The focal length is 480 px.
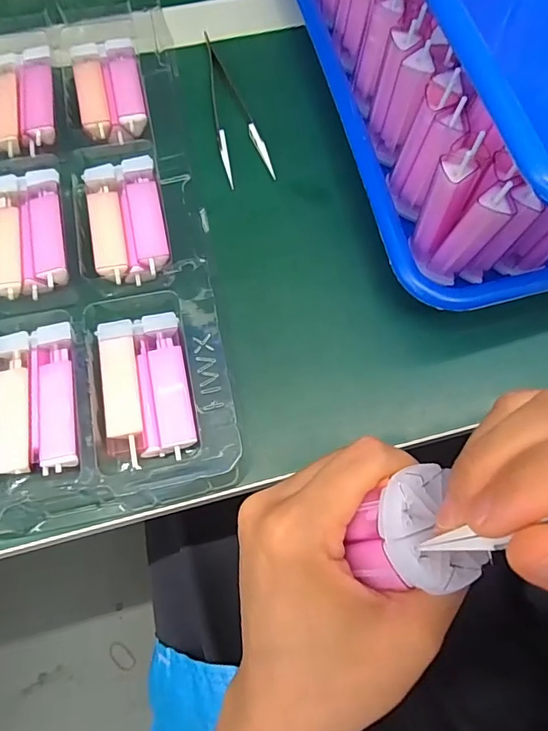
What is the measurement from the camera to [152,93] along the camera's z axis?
0.29 metres

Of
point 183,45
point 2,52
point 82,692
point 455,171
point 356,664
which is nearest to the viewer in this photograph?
point 356,664

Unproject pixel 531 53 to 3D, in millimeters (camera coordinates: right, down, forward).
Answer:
(139, -168, 260)

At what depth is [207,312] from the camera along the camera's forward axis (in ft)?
0.77

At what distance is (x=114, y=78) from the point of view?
29.7 cm

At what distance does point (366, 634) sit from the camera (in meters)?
0.16

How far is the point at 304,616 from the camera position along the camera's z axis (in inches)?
6.12

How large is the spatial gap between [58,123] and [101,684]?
958mm

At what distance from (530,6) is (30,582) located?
101.6 cm

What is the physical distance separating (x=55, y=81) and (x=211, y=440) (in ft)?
0.79

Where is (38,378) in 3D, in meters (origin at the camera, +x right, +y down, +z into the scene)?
(-0.113, 0.006, 0.231)

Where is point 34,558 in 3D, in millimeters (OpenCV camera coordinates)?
(-435, 350, 874)

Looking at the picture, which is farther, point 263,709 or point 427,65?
point 427,65

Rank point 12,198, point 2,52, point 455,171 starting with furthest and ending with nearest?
point 2,52 > point 12,198 > point 455,171

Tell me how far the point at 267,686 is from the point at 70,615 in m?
0.88

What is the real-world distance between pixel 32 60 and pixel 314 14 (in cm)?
17.8

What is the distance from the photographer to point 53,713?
848mm

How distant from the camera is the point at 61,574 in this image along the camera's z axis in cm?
88.1

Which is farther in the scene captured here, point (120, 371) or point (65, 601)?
point (65, 601)

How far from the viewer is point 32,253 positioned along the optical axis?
0.26 meters

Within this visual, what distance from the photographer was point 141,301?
10.05 inches

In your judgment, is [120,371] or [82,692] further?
[82,692]

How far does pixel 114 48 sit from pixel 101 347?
0.21 metres
